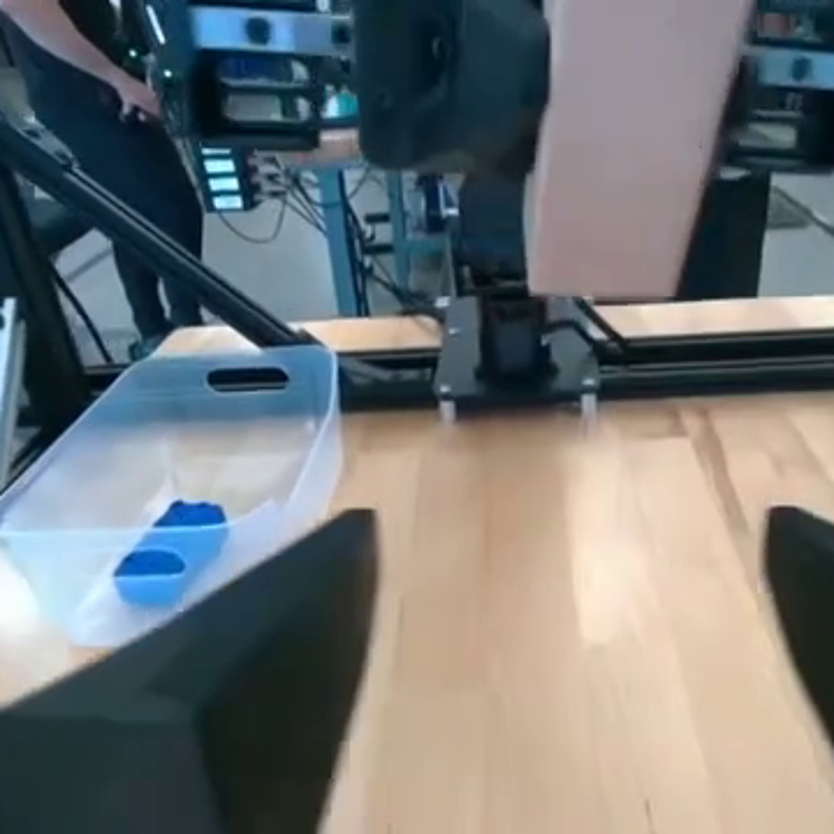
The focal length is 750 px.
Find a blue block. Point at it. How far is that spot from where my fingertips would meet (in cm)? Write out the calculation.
Where the fingertips would meet: pixel (588, 539), depth ≈ 10.9 cm
Blue block: pixel (179, 547), depth ≈ 34.8 cm
Ahead = object depth - fingertip depth = 34.8 - 10.9 = 23.9 cm
Right of the fingertips ≈ -16.9 cm
Down from the fingertips ≈ 4.5 cm
Distance = sqrt(ahead^2 + right^2 + down^2) = sqrt(23.9^2 + (-16.9)^2 + 4.5^2) = 29.6 cm
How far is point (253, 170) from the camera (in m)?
1.839
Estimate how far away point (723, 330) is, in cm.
66.4
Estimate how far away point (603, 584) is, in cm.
40.4
